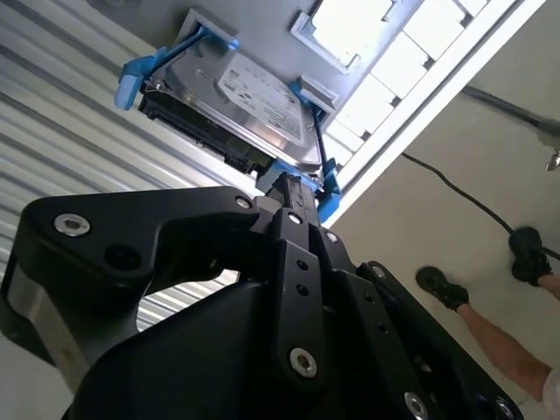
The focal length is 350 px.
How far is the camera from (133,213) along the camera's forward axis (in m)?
0.08

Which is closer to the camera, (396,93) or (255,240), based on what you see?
(255,240)

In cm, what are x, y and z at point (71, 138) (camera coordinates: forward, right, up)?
(32.8, -19.8, 6.6)

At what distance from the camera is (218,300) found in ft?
0.26

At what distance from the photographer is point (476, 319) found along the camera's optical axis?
1.56 m

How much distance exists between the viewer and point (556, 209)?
58.76 inches

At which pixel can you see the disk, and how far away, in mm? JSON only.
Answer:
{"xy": [253, 109], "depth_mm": 192}

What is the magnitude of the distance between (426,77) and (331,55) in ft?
0.29

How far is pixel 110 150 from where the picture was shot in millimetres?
334

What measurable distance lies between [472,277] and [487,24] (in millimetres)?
1702

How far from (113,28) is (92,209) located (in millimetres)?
266

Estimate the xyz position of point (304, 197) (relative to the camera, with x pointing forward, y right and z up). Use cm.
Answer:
(14.8, 1.1, 0.5)

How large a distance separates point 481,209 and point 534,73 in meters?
0.58

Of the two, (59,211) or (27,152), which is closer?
(59,211)

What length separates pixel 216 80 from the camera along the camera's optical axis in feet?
0.63

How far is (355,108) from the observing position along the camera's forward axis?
0.32m

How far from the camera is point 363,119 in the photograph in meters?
0.32

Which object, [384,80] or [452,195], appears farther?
[452,195]
